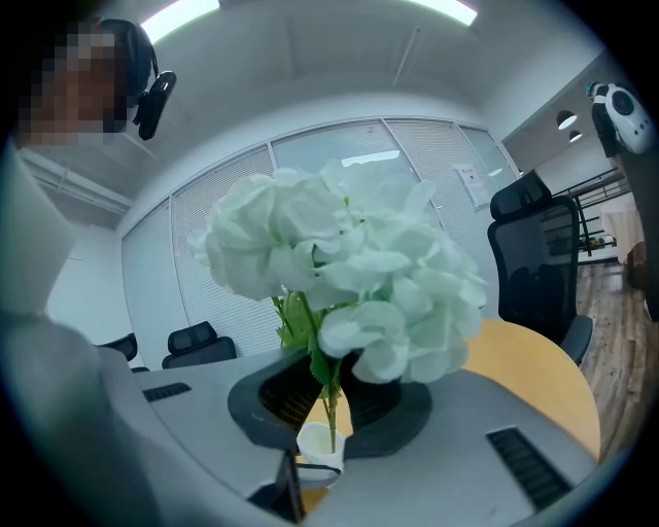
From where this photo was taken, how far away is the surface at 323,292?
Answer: 2.9in.
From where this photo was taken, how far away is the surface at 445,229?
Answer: 42.0in.
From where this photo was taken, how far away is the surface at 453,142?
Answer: 46.7in.
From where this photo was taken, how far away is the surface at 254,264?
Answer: 3.1in.
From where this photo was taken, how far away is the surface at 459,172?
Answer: 44.5in.
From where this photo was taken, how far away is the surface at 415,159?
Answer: 44.3in.
